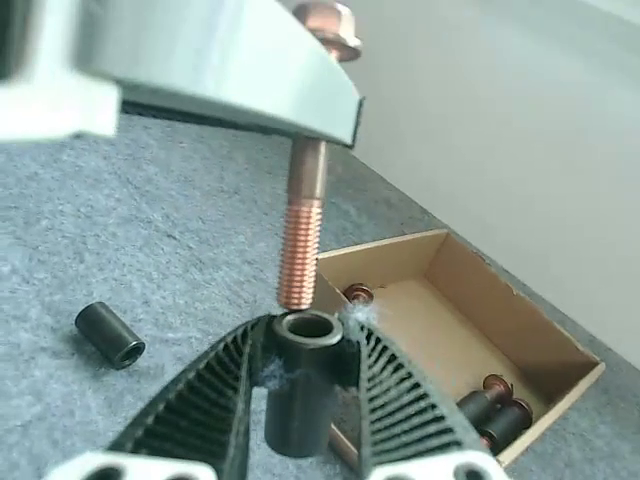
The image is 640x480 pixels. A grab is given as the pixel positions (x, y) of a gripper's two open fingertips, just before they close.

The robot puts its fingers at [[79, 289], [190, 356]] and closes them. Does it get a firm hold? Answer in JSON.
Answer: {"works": false, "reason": "slips"}

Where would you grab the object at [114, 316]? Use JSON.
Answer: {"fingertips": [[71, 360], [140, 323]]}

